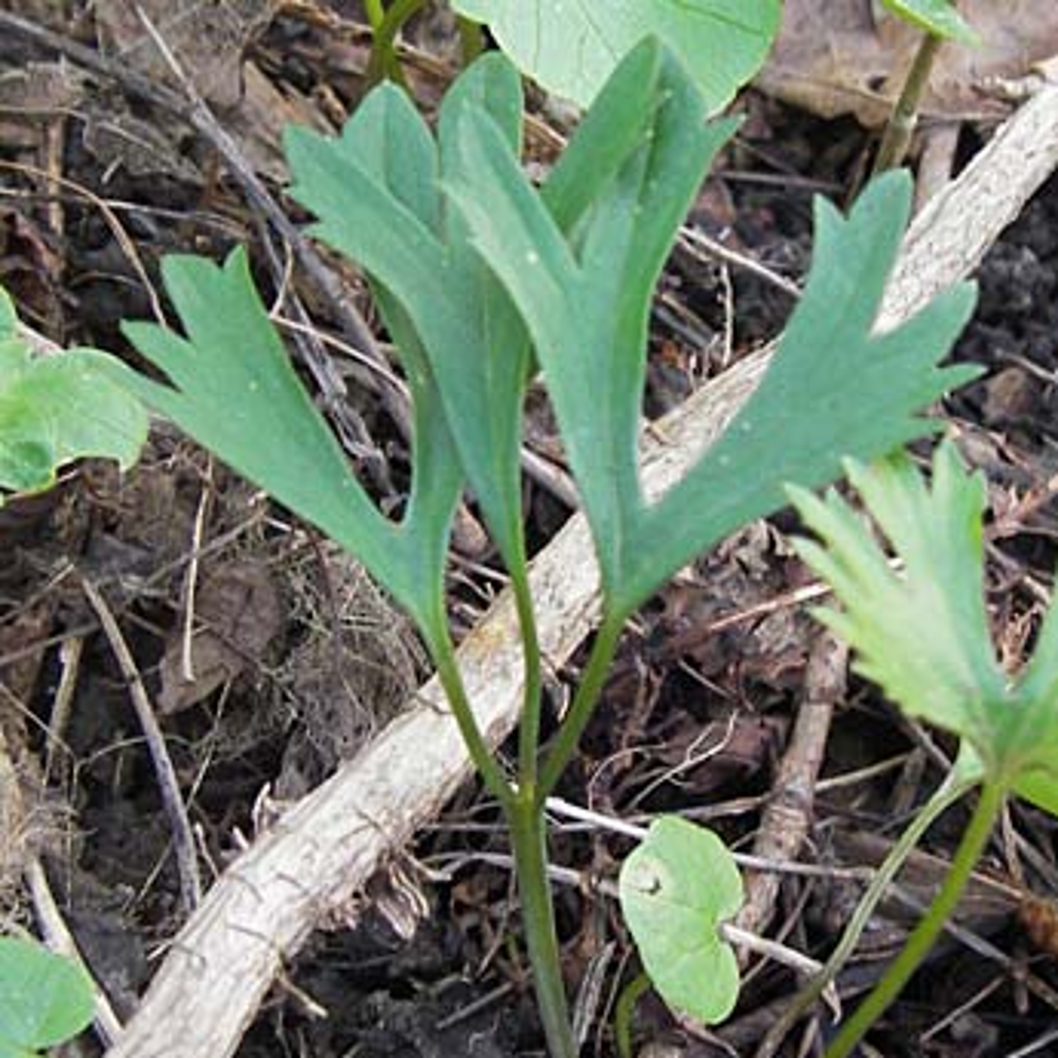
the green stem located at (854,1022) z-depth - 11.8 inches
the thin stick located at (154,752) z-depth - 14.3 inches
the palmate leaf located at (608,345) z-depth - 11.3 inches
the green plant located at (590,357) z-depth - 11.2 inches
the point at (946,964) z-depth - 15.0 inches
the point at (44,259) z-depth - 15.7 inches
